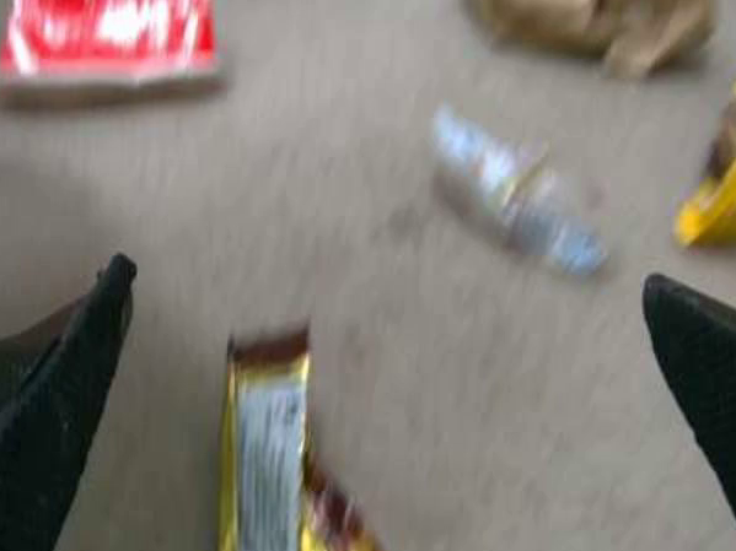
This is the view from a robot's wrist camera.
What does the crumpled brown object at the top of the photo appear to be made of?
Paper, or a similar thin material

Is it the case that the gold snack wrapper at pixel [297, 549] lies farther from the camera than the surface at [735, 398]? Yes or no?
yes

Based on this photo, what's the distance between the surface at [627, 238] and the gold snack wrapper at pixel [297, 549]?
approx. 8.5 in

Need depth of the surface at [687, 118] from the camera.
approx. 15.7 in

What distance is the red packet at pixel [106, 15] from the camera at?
approx. 15.7 in

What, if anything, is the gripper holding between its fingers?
Nothing

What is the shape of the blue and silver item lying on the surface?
It is elongated and narrows towards its ends.

